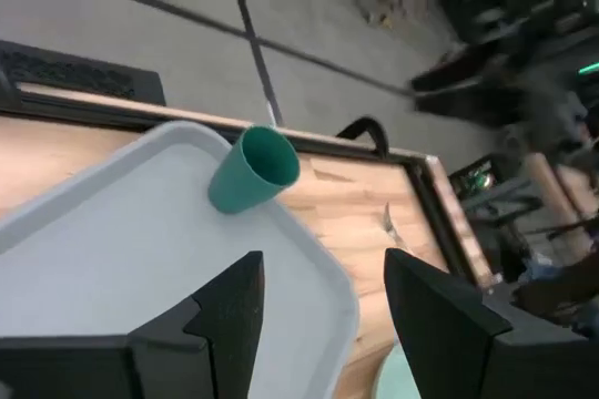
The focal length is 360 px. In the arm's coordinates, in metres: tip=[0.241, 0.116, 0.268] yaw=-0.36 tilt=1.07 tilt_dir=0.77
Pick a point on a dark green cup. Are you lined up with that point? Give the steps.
Dark green cup: at (251, 178)
Where the gripper would land if lowered straight down: (92, 368)
Error right in the picture ≈ 0.083 m
Error up in the picture ≈ 0.180 m
Picture right, in the arm's axes = (cos(yaw), sin(yaw)) = (cos(-0.36), sin(-0.36)) = (0.936, -0.352)
Picture up, in the arm's axes = (-sin(yaw), cos(yaw)) = (0.352, 0.936)
Move = error right × picture right + error up × picture up = 0.083 × (0.936, -0.352) + 0.180 × (0.352, 0.936) = (0.141, 0.139) m
Goal = tip + move = (0.241, 0.116) + (0.141, 0.139) = (0.382, 0.255) m
Length of the move = √(0.141² + 0.139²) = 0.198 m
Lined up (within 0.02 m)? 0.198 ≥ 0.02, so no
